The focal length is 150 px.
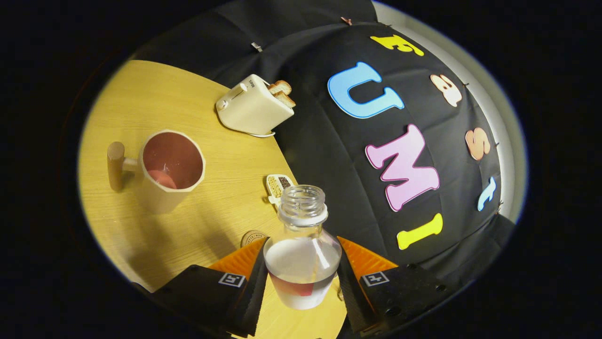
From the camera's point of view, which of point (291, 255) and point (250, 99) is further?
point (250, 99)

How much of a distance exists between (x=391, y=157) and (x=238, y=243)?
0.59 metres

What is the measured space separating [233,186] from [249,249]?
0.22m

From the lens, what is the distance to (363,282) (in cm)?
6.0

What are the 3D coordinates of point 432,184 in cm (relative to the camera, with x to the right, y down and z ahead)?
(55.0, 4.5, 49.6)

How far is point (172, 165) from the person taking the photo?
154 mm

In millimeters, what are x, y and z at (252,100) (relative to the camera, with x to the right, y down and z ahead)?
(-128, -212, 321)

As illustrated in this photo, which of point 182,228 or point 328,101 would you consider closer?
point 182,228

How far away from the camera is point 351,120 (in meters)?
0.56

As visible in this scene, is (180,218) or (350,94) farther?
(350,94)

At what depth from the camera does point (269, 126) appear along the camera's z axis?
0.47m

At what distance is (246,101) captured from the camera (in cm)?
32.1

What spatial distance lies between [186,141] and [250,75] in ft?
1.10

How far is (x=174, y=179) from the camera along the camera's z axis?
16.5 centimetres

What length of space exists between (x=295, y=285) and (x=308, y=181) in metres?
0.56

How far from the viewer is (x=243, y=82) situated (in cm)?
32.0

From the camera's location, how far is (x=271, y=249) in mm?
103

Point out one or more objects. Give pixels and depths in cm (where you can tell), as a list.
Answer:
- tabletop (188, 225): 16.5 cm
- coaster (250, 237): 25.0 cm
- cup (171, 170)
- bottle (302, 263): 9.0 cm
